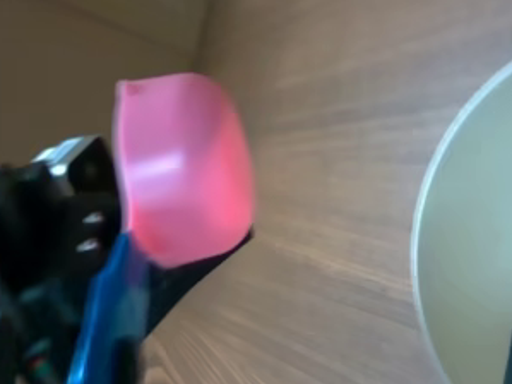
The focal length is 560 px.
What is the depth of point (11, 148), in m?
0.798
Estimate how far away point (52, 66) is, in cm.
82.5
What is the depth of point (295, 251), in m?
0.539
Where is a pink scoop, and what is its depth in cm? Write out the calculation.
Position in the image: (182, 150)
Edges: (173, 76), (195, 260)
Size in the image = √((195 − 173)² + (260 − 76)²) = 185 px
Real size ≈ 6.7 cm
Depth = focal length × real size ÷ size in the image = 560 × 6.7 ÷ 185 = 20.3 cm
